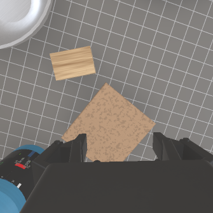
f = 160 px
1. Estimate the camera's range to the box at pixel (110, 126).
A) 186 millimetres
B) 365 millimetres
A
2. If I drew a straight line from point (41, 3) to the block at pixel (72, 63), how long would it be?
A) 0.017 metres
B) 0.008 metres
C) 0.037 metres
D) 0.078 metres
D
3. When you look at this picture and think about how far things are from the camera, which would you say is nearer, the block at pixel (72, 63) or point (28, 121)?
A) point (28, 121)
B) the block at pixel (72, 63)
B
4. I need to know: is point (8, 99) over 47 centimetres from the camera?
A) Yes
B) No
B
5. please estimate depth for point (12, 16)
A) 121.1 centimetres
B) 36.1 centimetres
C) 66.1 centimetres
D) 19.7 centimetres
D
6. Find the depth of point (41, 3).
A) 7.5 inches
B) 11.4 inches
A
